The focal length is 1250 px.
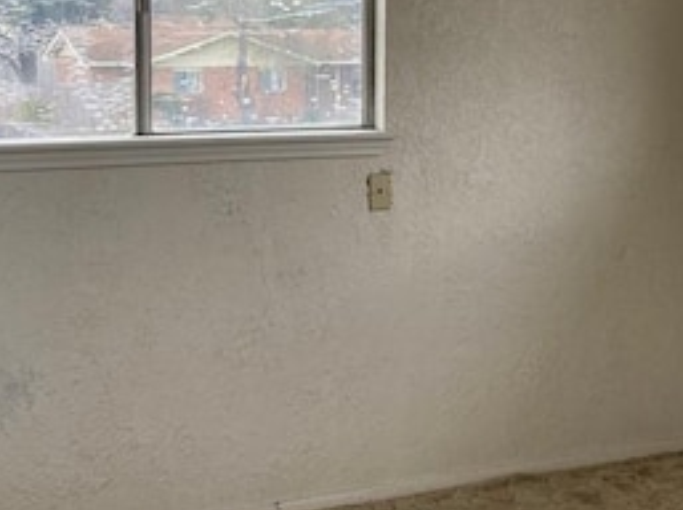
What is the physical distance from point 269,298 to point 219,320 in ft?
0.53

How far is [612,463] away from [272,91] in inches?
67.8

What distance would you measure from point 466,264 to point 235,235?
0.78 meters

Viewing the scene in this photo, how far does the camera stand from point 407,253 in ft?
12.7

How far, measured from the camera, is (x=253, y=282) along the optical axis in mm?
3690

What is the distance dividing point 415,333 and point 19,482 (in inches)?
48.7

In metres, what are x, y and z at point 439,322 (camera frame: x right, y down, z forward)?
(0.31, 0.21, 3.95)

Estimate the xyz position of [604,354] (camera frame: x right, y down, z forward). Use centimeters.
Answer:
(89, 33, 422)

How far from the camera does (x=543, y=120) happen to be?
400cm

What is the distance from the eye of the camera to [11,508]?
352 cm

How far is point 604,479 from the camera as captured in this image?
4.10 meters

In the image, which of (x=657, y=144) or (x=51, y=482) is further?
(x=657, y=144)

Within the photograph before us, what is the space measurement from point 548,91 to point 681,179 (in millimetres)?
618

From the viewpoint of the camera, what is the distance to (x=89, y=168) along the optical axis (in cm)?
345

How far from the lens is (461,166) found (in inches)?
154

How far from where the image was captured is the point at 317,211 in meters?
3.73

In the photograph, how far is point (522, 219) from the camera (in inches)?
158

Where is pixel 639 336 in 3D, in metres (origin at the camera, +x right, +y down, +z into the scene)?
(1.02, 0.27, 4.26)

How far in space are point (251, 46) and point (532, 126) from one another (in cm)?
97
